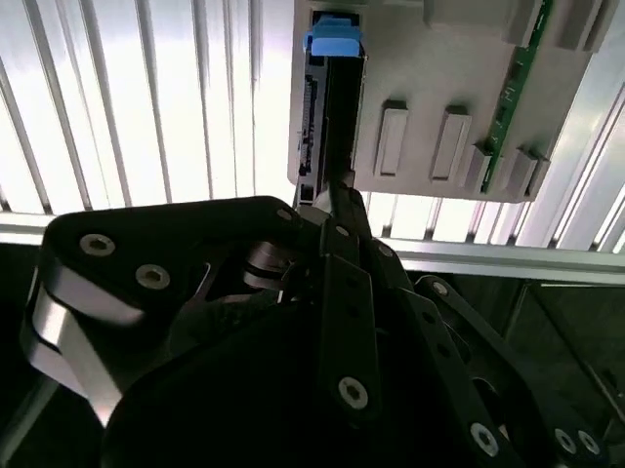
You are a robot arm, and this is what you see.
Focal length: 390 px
**Question:** Camera distance of the spot at pixel 505,390?
**Answer:** 9.6 centimetres

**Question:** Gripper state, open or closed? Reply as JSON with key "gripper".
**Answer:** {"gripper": "closed"}

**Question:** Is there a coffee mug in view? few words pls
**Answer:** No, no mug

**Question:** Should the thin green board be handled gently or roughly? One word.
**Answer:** Gently

**Question:** I need the actual distance from the spot at pixel 284,249 to the thin green circuit strip at 512,88, not the on-screen one.
**Answer:** 24.1 centimetres

**Question:** Say the depth of the spot at pixel 445,194.
**Answer:** 33.0 centimetres

**Question:** Tell me the distance from the camera to the thin green circuit strip at 512,88.
**Answer:** 26.8 centimetres

